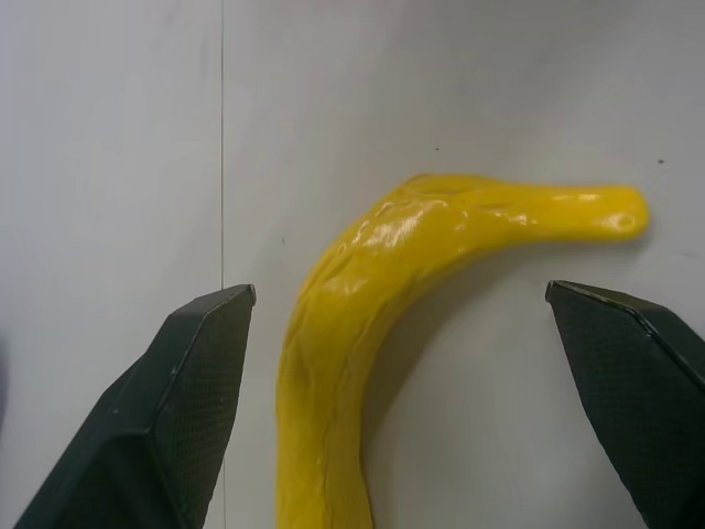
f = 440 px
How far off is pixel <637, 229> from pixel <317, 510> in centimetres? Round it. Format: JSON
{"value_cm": 10}
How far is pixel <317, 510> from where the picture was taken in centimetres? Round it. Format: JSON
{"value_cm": 11}
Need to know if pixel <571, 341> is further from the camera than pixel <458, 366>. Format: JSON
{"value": false}
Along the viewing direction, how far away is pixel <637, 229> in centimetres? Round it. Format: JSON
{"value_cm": 9}
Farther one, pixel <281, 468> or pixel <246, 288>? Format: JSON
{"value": "pixel <281, 468>"}
